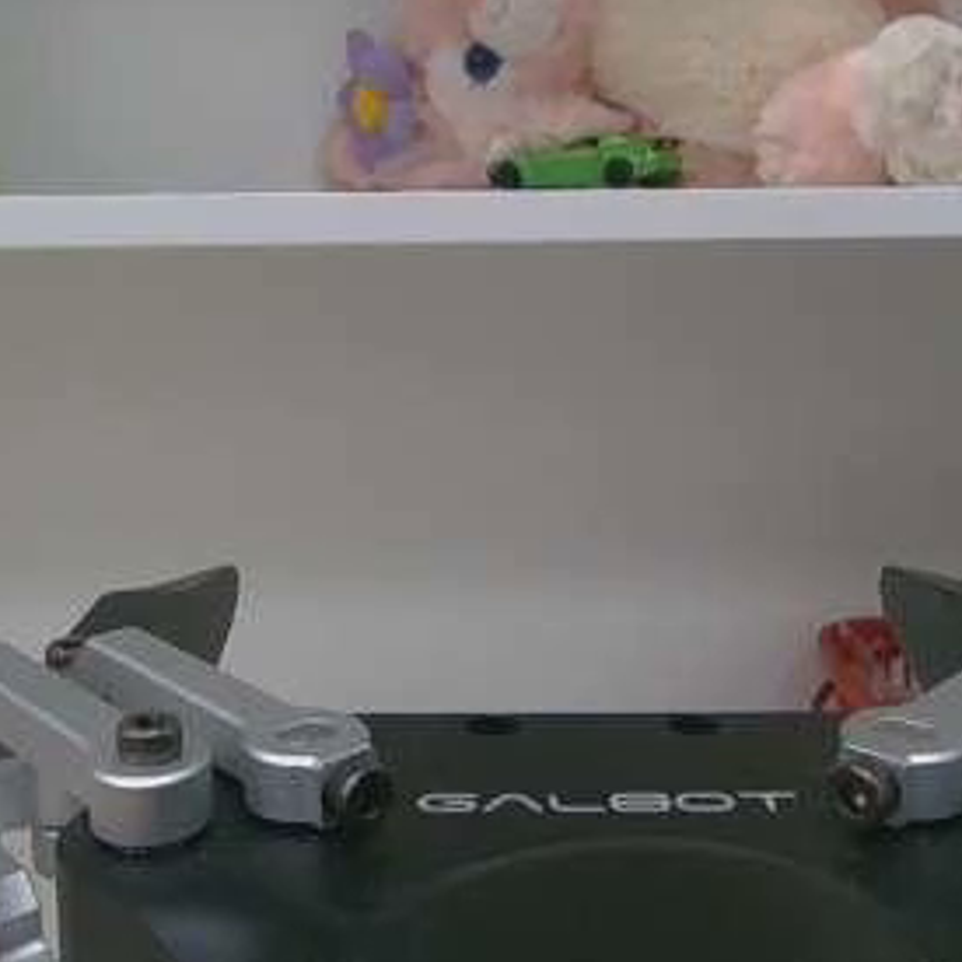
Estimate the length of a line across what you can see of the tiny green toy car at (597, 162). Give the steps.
Real size ~ 7.7 cm
Endpoints: (494, 162), (680, 162)
Apparent size = 680 - 494 = 186 px
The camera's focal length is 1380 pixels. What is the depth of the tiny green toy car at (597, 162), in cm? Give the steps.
Distance from the camera = focal length * real size / apparent size = 1380 * 7.7 / 186 = 57.1 cm
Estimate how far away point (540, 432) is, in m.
0.733
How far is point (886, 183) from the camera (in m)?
0.535
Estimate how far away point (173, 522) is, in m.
0.723
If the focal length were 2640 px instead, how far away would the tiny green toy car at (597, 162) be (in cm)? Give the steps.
Distance from the camera = focal length * real size / apparent size = 2640 * 7.7 / 186 = 109.3 cm
